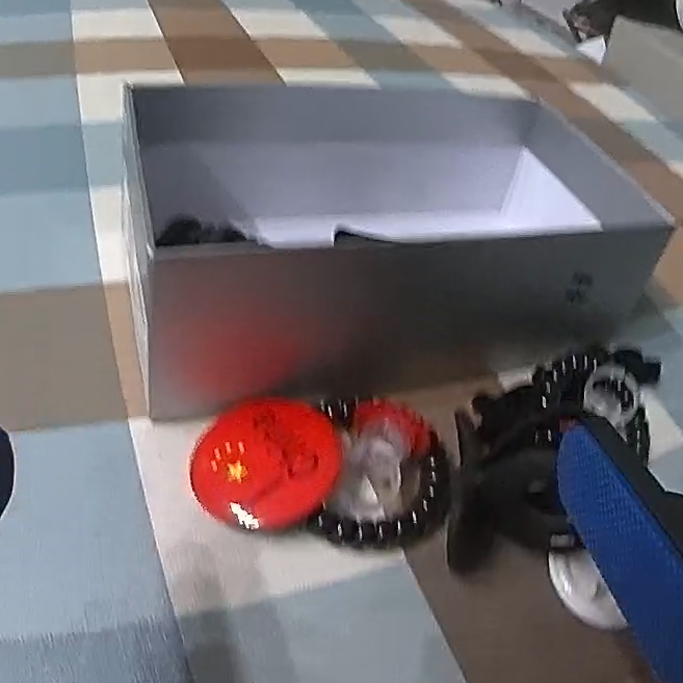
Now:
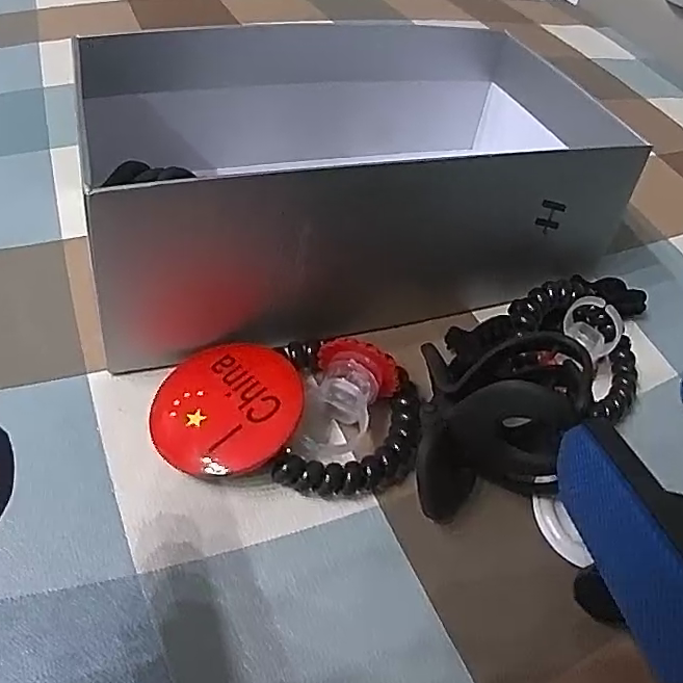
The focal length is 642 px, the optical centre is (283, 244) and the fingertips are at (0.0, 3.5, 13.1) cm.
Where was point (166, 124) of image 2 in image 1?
[212, 176]
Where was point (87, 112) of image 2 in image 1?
[143, 169]
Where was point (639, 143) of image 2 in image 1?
[664, 221]
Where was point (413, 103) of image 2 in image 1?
[447, 165]
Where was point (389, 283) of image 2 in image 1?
[421, 346]
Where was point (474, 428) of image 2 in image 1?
[500, 492]
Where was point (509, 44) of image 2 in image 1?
[542, 111]
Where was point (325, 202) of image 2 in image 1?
[369, 272]
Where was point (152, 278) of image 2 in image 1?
[200, 334]
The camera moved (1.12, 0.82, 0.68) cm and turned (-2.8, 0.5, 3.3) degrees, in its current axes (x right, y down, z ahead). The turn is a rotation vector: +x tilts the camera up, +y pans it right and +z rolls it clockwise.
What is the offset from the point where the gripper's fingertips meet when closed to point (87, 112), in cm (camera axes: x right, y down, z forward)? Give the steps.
In image 1: (143, 169)
Lens distortion: too large to triangulate
Depth by eye ≈ 22.0 cm
Right of the camera ≈ -7.0 cm
Down from the camera ≈ -4.7 cm
Offset = (right, down, depth) - fingertips = (-7.0, -4.7, 22.0) - (0.0, 3.5, 13.1) = (-7.0, -8.2, 8.9) cm
Would closing now pinch that exact spot? no
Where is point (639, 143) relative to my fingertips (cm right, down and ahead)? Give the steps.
In image 1: (664, 221)
Lens distortion: too large to triangulate
Depth by eye ≈ 18.7 cm
Right of the camera ≈ 11.8 cm
Down from the camera ≈ -3.3 cm
Offset = (right, down, depth) - fingertips = (11.8, -3.3, 18.7) - (0.0, 3.5, 13.1) = (11.8, -6.8, 5.6) cm
Would closing now pinch that exact spot? no
